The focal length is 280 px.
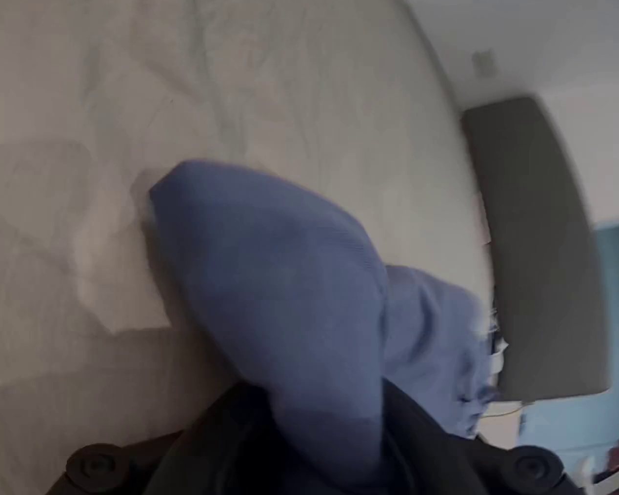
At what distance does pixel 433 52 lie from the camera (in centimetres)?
96.5

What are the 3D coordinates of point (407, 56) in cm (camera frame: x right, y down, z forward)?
(19.4, -37.9, 44.2)

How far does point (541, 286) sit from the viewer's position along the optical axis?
79.8cm

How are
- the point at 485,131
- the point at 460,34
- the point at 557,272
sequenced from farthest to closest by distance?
the point at 485,131
the point at 460,34
the point at 557,272

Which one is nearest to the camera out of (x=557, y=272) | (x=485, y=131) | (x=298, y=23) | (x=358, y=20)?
(x=298, y=23)

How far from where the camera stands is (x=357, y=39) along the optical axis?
0.812 ft

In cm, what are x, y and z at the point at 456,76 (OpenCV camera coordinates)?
(77.4, -90.3, 114.3)

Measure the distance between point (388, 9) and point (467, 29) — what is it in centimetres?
88.1

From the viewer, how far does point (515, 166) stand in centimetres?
100.2

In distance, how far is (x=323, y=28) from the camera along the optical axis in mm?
190

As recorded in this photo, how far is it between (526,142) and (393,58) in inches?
44.20

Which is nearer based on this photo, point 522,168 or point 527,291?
point 527,291

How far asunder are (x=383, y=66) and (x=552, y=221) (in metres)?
1.040

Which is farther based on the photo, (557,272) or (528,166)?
(528,166)

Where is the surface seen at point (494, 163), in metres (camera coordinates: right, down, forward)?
(0.874, -0.391, 1.075)

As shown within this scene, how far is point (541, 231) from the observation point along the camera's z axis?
0.852 metres

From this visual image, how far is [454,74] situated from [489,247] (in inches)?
36.52

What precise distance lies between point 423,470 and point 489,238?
3.961ft

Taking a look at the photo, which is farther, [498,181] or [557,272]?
[498,181]

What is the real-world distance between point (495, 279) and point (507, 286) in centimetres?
5.7

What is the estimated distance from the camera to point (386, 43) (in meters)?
0.340

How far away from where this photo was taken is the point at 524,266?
870 mm

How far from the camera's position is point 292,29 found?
155 mm
